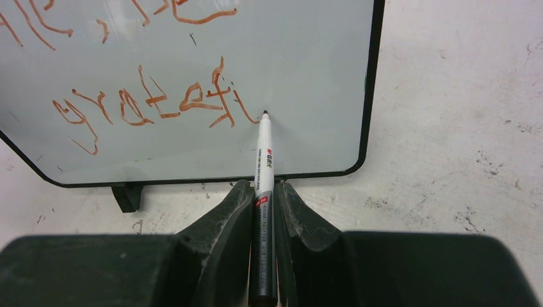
The distance from the camera to the spot at pixel (x=77, y=125) is 9 inches.
Relative to the camera, the spot at pixel (x=76, y=101) sits at a depth of 8 inches.
The actual distance between the spot at pixel (x=76, y=101) and the spot at pixel (x=285, y=144) is close to 6 inches.
In this image, the spot at pixel (x=52, y=30) is behind the spot at pixel (x=496, y=277) by roughly 5 inches.
The camera is separated from the spot at pixel (x=285, y=144) by 8 inches.
The image puts the spot at pixel (x=54, y=100) at a depth of 8 inches.
